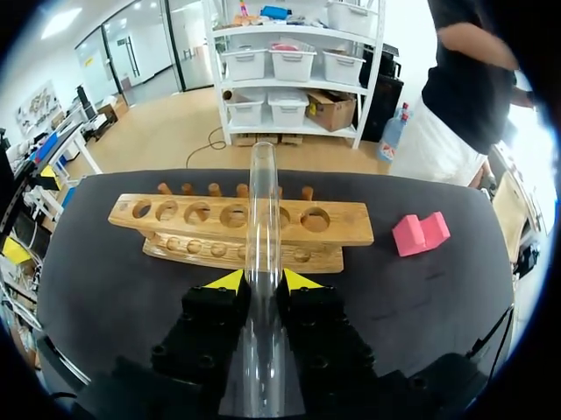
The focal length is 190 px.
the point at (358, 114) distance from lens (metres): 1.29
measured depth of the point at (318, 150) (metres): 1.48
depth to the point at (375, 165) (metres): 1.37
